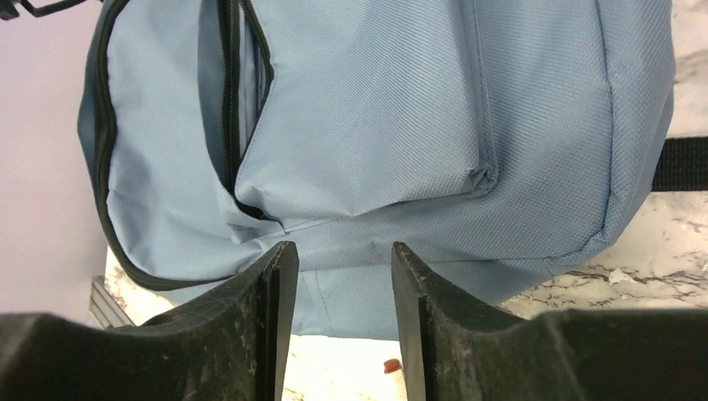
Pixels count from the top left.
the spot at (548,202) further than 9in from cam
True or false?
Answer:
false
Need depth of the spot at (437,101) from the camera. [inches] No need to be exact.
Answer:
6in
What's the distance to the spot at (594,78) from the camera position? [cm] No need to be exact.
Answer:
13cm
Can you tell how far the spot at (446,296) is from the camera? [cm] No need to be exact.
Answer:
9cm
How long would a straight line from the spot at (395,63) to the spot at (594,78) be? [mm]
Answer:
77mm
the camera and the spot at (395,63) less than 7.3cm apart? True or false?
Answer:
false
